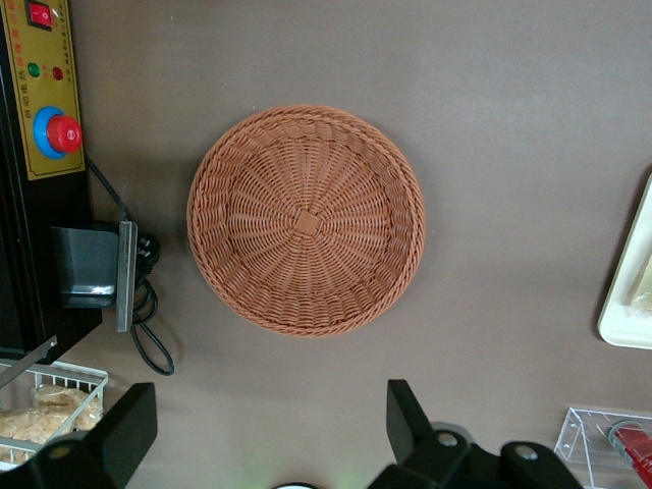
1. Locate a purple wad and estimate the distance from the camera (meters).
Not in this picture
2. Is a stop button in the frame? Reply YES or NO.
YES
3. Quick one: depth of the basket seen at (306, 219)? Measure in meters. Digits only.
0.521
4. Any idea how far point (182, 138) is from the tray seen at (623, 295)? Measure in meters. Digits only.
0.631
